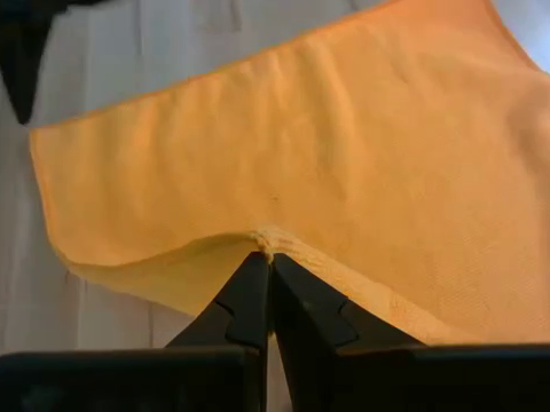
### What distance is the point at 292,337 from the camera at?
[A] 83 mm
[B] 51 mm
A

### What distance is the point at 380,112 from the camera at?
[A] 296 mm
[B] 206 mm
A

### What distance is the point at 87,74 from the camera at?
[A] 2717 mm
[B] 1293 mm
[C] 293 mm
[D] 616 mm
C

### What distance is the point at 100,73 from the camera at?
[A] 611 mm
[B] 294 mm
B

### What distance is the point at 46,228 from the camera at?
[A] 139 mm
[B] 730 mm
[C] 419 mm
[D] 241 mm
D

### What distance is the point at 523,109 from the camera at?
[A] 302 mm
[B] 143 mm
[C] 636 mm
A

